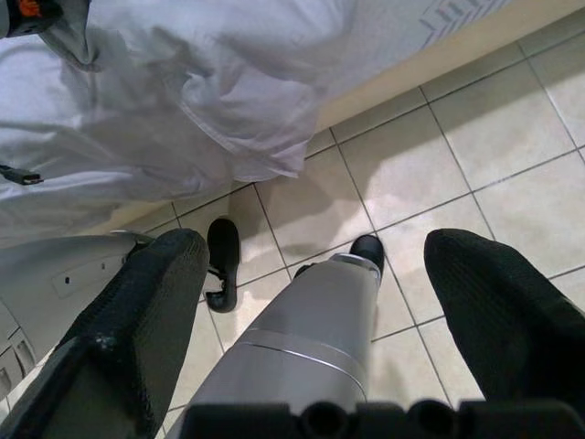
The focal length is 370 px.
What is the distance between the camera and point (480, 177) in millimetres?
635

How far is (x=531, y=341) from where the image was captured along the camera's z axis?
61 millimetres

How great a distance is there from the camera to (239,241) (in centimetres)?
71.9

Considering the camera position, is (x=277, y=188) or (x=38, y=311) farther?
(x=277, y=188)

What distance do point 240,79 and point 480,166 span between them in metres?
0.511

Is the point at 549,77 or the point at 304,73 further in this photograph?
the point at 549,77

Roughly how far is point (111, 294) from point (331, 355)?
0.138m

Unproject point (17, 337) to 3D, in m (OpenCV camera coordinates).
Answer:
(-0.199, 0.090, 0.270)

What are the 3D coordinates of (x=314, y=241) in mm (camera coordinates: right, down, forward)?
(45, 49, 685)

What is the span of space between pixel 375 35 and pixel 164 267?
1.262ft

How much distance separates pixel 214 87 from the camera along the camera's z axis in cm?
27.7

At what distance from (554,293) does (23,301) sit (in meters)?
0.334

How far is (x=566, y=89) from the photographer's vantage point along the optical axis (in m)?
0.618

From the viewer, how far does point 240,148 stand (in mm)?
349

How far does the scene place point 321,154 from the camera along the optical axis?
689mm

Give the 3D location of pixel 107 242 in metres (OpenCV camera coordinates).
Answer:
(-0.197, 0.030, 0.397)

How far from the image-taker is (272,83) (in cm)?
29.7

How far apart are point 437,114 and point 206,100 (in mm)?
501

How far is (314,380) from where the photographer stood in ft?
0.540

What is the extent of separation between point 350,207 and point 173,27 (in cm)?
47.9

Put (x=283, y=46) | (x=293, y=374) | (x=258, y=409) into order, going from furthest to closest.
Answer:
(x=283, y=46)
(x=293, y=374)
(x=258, y=409)

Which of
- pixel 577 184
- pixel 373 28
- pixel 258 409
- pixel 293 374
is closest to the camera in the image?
pixel 258 409
